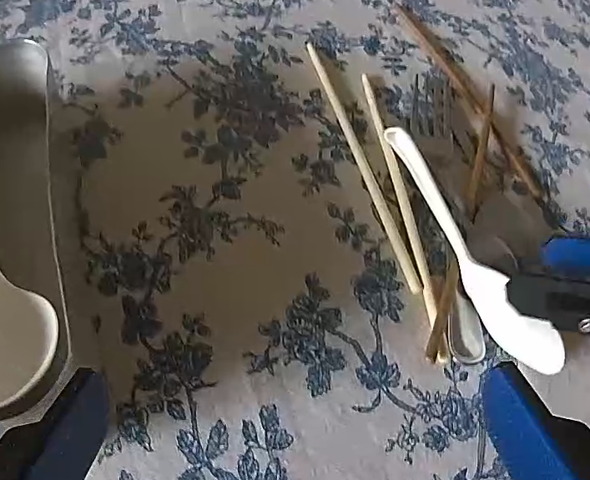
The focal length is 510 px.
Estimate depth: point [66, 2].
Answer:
352 millimeters
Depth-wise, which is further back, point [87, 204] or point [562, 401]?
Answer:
point [87, 204]
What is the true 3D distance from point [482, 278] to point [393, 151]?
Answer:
95 millimeters
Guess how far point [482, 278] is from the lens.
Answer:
214 millimeters
